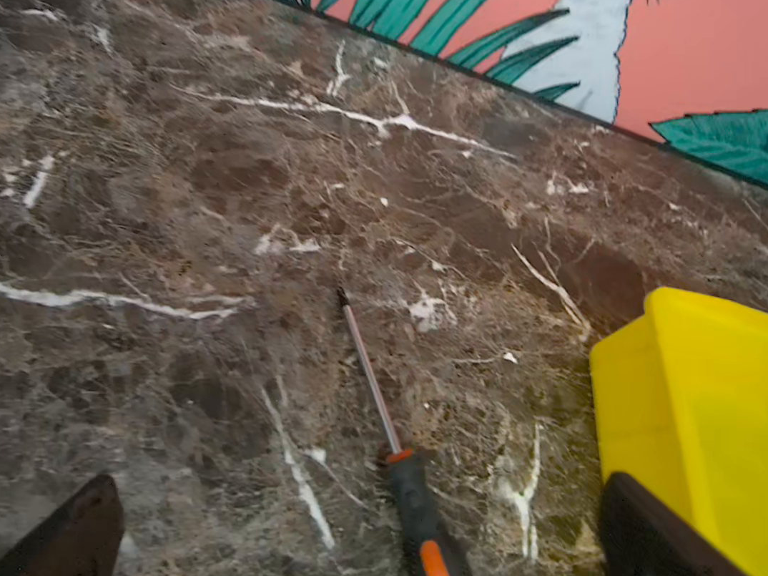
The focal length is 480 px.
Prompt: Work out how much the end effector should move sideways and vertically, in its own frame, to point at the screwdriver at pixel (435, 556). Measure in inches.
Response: right by 1.5, down by 5.9

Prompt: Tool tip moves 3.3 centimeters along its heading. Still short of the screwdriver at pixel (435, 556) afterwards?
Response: Yep.

